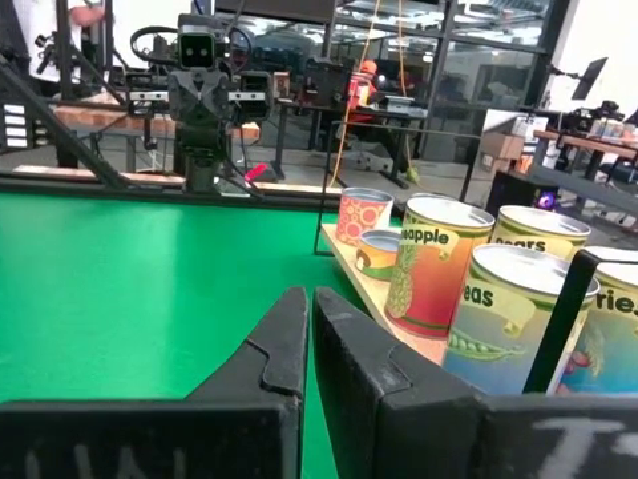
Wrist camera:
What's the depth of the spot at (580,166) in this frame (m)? 3.745m
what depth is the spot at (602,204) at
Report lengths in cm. 328.6cm
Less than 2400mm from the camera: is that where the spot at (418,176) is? nope
